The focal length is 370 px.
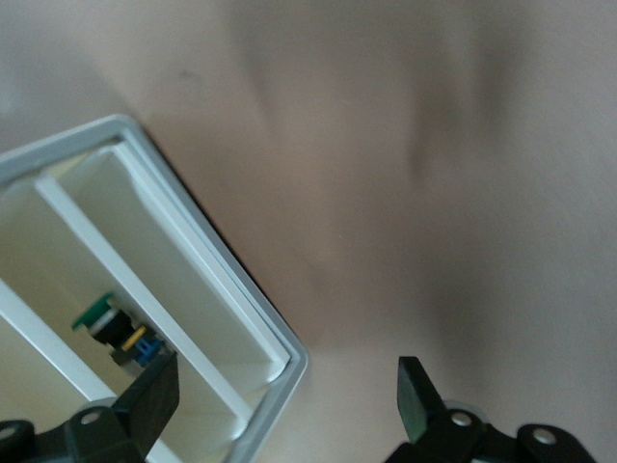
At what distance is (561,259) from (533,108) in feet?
0.285

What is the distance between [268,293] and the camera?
1.183 ft

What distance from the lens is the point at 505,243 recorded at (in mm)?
218

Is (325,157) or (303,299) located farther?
(303,299)

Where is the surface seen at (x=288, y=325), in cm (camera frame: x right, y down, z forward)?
(-2.3, 9.0, 37.3)

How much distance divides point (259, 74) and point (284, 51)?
2.5 cm

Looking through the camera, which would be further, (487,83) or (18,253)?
(18,253)

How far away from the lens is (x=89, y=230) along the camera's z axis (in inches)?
10.80

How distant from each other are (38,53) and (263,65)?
0.240 metres

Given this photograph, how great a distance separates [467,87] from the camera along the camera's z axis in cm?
18.5

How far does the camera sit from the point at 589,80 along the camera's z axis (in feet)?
0.527

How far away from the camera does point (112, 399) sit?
0.224 metres

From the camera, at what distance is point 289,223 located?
297 millimetres

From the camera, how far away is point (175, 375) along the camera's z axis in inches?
5.93

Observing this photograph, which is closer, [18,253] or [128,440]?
[128,440]

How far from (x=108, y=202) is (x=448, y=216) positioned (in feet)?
1.000

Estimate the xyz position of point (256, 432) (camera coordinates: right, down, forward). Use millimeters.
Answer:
(-46, 165, 312)

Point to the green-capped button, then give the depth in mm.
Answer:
[115,328], 302 mm
